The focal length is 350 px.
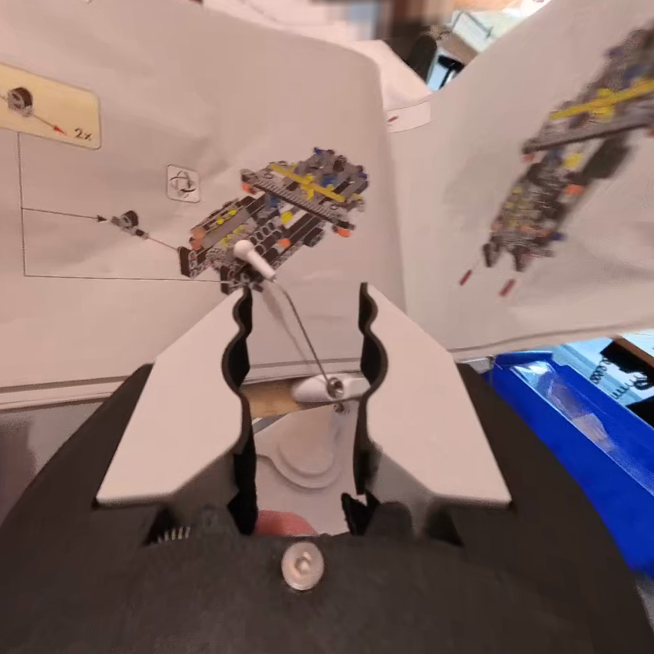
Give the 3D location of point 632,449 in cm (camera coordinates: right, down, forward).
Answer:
(47.5, 19.1, 58.3)

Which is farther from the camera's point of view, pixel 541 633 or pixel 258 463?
pixel 258 463

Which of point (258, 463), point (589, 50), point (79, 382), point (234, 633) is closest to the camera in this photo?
point (234, 633)

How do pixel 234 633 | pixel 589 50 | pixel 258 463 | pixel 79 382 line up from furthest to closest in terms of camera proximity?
pixel 258 463 > pixel 589 50 > pixel 79 382 > pixel 234 633

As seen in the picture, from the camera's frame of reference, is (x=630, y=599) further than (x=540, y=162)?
No

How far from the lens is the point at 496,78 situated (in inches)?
8.35

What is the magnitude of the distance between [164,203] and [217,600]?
16.3cm

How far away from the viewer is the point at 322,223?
0.194 m

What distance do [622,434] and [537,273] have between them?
570mm

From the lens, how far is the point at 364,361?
110mm

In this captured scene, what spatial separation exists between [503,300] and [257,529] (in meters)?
0.243

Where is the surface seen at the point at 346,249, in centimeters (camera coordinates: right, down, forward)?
(0.9, -4.4, 19.7)

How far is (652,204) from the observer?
0.159 meters

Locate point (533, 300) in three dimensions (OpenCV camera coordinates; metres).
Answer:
(0.112, -0.015, 0.199)

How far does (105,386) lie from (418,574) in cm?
14.3

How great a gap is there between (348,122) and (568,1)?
117 millimetres

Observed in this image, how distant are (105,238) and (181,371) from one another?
103 millimetres

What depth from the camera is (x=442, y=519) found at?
62 mm

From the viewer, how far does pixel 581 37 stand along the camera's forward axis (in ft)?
0.584

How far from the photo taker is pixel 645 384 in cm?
183.3

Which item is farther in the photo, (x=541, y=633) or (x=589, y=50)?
(x=589, y=50)

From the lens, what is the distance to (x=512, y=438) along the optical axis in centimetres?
7.5

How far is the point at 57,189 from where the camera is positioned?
13.7cm
